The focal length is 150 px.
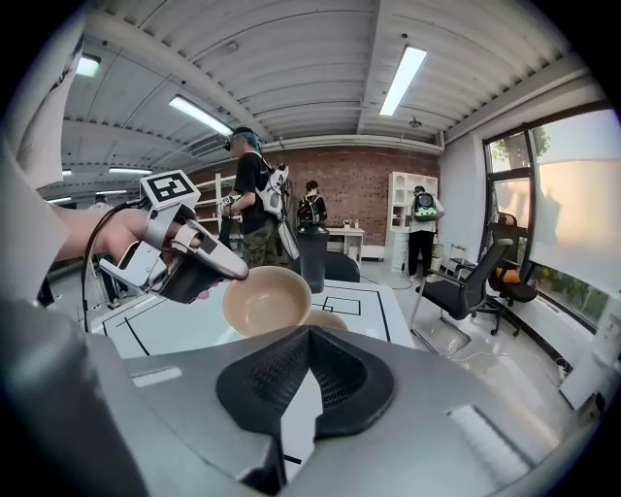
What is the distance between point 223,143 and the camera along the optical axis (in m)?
2.411

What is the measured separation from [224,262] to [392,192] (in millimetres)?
3164

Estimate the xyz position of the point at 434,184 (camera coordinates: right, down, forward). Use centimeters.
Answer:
(253.4, -139.3, 232.1)

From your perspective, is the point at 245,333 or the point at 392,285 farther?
the point at 392,285

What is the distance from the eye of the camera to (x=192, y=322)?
0.284m

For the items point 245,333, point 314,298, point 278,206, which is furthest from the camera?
point 278,206

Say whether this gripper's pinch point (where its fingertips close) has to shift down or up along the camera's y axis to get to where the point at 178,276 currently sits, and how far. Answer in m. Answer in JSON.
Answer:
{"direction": "up", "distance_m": 0.022}

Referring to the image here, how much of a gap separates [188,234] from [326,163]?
3.384 metres

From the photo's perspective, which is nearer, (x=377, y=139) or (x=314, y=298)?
(x=314, y=298)

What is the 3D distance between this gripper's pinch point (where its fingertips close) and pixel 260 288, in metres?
0.130

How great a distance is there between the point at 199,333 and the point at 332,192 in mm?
3226

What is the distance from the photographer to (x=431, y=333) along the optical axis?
3.725 feet

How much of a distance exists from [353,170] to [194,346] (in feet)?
11.352

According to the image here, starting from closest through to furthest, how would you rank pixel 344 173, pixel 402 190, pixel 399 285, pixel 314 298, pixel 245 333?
pixel 245 333 < pixel 314 298 < pixel 399 285 < pixel 402 190 < pixel 344 173

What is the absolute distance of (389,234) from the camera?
2755 mm

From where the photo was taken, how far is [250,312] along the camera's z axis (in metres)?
0.195

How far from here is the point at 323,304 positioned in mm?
387

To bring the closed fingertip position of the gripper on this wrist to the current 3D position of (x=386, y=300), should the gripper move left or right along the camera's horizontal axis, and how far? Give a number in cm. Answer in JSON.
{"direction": "right", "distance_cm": 22.8}

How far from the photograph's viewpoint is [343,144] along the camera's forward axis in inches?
100.12

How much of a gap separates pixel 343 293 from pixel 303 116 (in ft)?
10.491

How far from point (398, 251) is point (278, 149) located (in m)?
3.193

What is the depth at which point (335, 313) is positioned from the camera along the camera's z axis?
349 mm

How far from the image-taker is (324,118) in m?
2.228

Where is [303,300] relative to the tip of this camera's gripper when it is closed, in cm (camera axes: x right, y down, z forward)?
(-0.3, 1.5, 9.7)

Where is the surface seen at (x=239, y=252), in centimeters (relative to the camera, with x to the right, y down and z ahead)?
(-175.7, 0.0, 342.2)

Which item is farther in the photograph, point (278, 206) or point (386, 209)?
point (386, 209)

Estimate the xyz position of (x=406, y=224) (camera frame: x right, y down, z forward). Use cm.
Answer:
(201.3, -59.3, 274.7)
